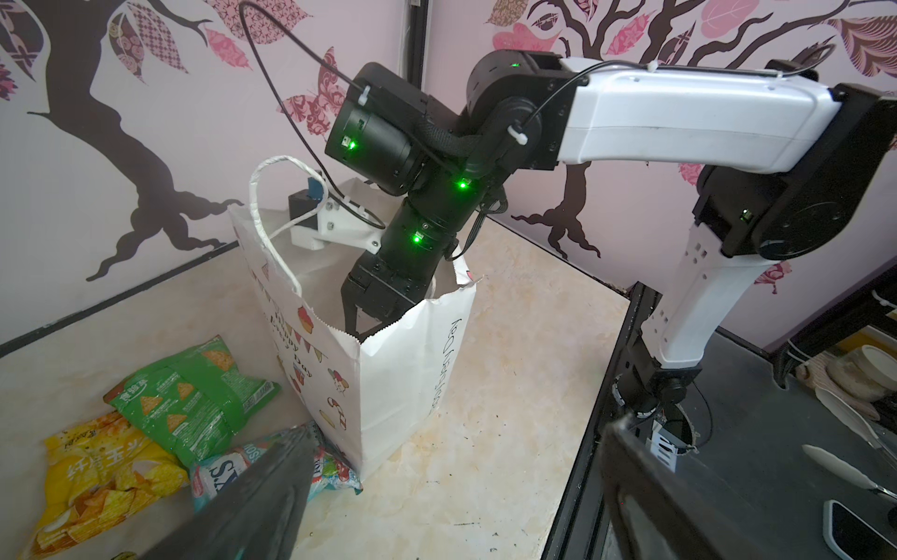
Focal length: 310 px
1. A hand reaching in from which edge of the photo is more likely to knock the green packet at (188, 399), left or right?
left
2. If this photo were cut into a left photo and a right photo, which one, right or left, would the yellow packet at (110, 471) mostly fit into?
left
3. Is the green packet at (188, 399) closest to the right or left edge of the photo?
left
